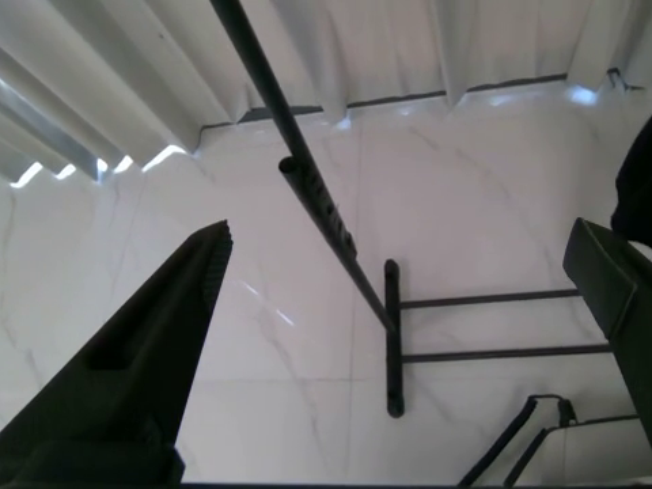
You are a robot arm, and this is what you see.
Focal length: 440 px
Is it the spot at (567, 211) or the spot at (109, 91) that's farther from the camera? spot at (109, 91)
Which is more close to camera, the spot at (38, 302) or the spot at (84, 33)? spot at (84, 33)
which one is more distant the spot at (503, 381) or the spot at (391, 287) spot at (391, 287)
Could you estimate how far the spot at (330, 467) is from the camera, in mm? 1047
